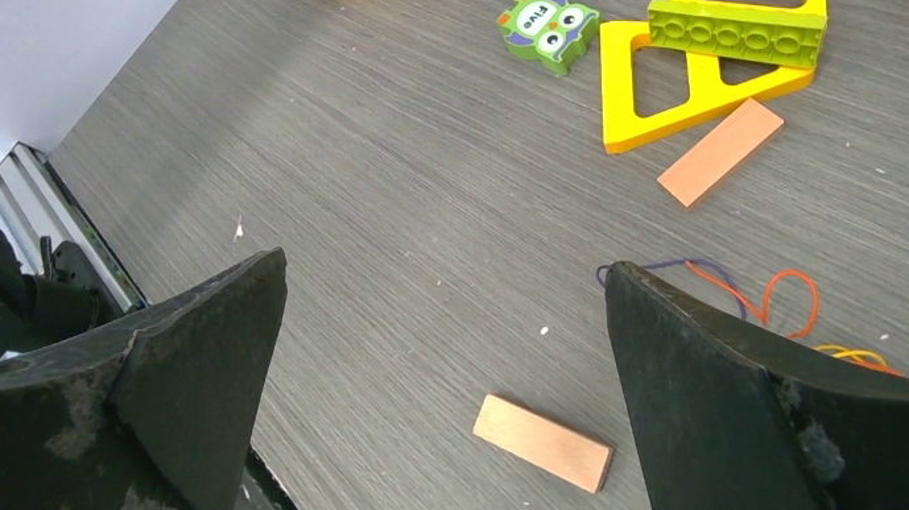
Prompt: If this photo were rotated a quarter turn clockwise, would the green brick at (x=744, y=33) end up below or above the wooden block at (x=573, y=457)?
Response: Below

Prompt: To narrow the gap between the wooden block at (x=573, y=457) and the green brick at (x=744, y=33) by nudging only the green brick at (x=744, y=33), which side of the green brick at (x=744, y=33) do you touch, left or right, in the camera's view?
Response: Right

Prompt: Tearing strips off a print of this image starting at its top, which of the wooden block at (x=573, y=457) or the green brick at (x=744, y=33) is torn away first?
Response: The green brick

